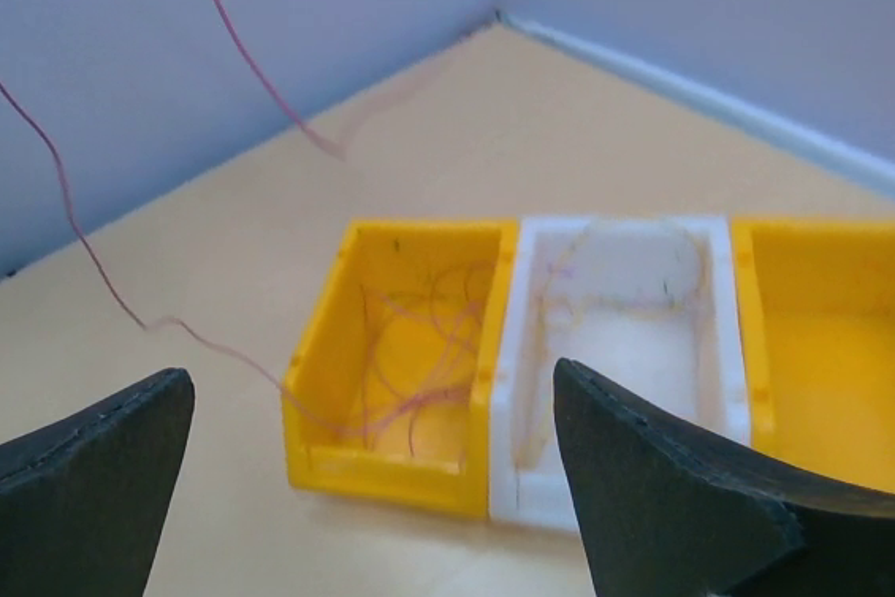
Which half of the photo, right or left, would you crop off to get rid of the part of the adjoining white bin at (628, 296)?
Right.
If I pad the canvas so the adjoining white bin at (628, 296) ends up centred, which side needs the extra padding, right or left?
Right.
